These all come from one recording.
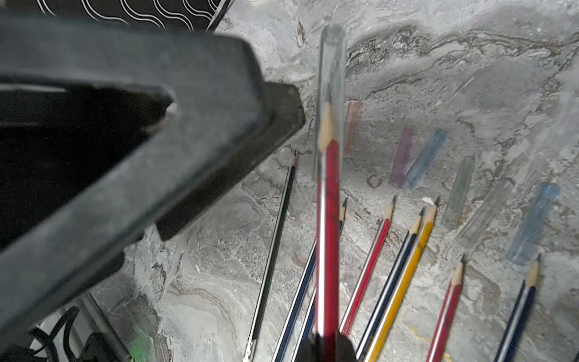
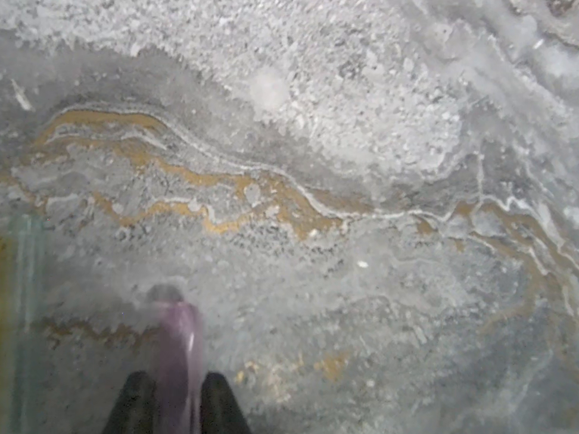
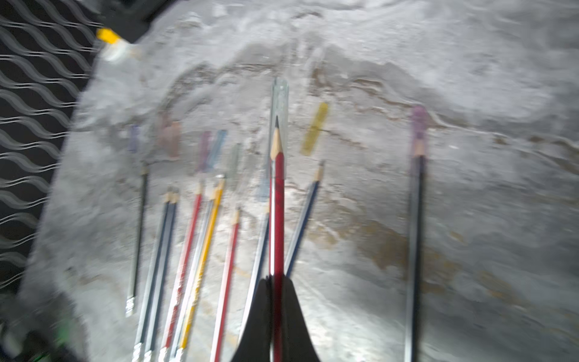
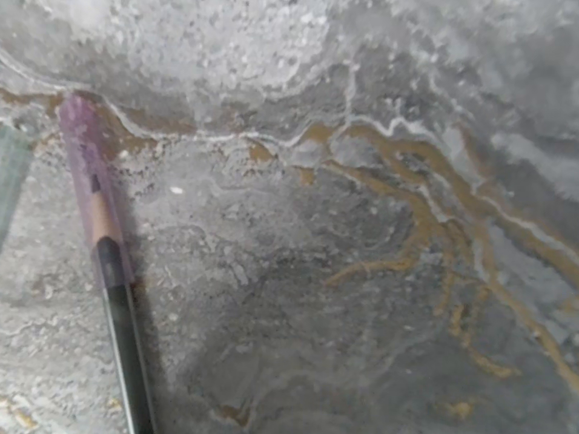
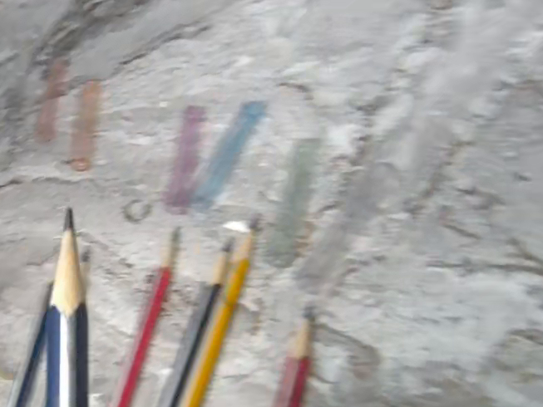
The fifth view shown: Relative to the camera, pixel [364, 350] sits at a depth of 8 in.
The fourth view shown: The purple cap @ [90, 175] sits 4 in from the camera.
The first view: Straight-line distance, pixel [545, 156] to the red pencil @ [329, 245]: 7 in.
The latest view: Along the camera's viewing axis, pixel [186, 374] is 8 in out.
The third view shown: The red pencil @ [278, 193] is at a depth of 4 in.
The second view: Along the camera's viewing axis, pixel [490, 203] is 5 in out.
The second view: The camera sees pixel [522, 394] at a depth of 6 in.
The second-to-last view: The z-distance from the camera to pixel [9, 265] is 4 in.
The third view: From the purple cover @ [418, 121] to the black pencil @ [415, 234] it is 3 in.
